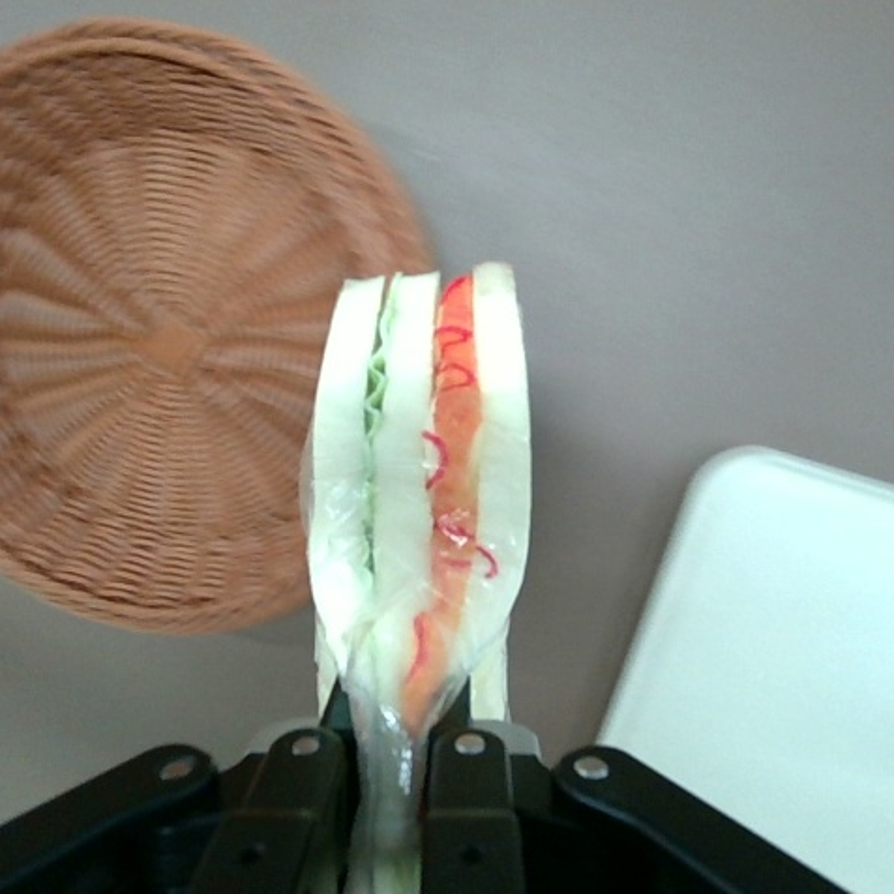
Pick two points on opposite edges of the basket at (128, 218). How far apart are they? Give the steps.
Real size ≈ 28.9 cm
Opposite edges: (25, 586), (224, 38)
Size in the image = √((224 − 25)² + (586 − 38)²) = 583 px
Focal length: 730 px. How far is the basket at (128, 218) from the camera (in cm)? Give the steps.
Distance = focal length × real size ÷ size in the image = 730 × 28.9 ÷ 583 = 36.2 cm
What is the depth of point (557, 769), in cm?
10.9
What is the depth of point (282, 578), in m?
0.372
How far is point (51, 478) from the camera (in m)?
0.410
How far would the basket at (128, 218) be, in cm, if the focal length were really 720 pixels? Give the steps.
Distance = focal length × real size ÷ size in the image = 720 × 28.9 ÷ 583 = 35.7 cm
